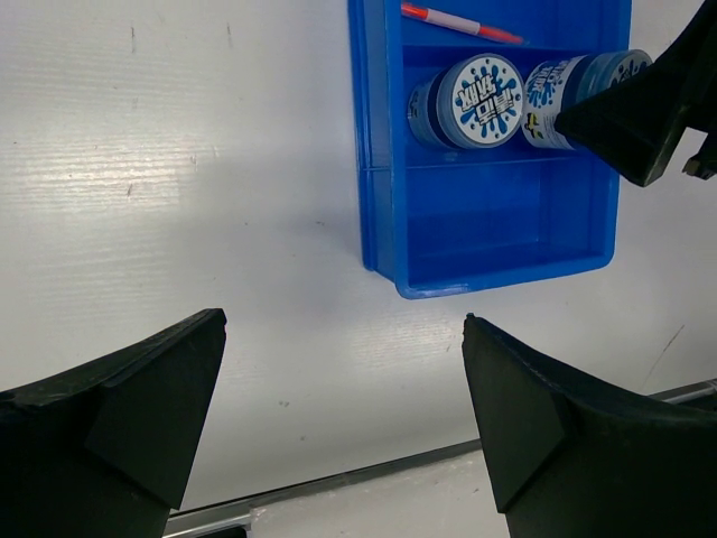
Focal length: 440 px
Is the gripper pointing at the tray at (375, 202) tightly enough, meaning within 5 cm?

nope

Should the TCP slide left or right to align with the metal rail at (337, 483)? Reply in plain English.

Left, I think.

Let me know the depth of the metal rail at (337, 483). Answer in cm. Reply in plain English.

I'd say 41.8 cm.

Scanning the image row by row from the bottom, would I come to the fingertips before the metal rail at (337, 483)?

Nope.

